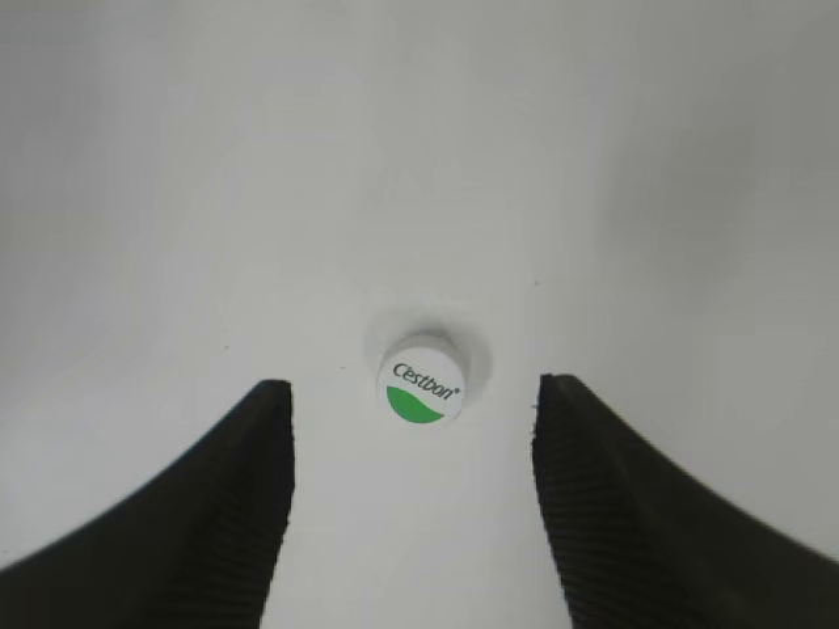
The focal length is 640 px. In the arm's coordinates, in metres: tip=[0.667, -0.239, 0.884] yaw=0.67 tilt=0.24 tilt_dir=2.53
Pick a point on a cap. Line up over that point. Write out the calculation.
Cap: pixel (422, 383)
Where the gripper would land: (426, 346)
Gap right in the picture: about -0.001 m
Gap up in the picture: about -0.011 m
Picture right, in the arm's axes = (cos(yaw), sin(yaw)) = (cos(0.67), sin(0.67)) = (0.784, 0.621)
Picture up, in the arm's axes = (-sin(yaw), cos(yaw)) = (-0.621, 0.784)
Move = gap right * picture right + gap up * picture up = -0.001 * (0.784, 0.621) + (-0.011) * (-0.621, 0.784) = (0.006, -0.009) m
New position = tip + move = (0.667, -0.239) + (0.006, -0.009) = (0.673, -0.248) m
Distance to move = sqrt(0.006^2 + (-0.009)^2) = 0.011 m
Already lined up (within 0.02 m)? 0.011 < 0.02, so yes
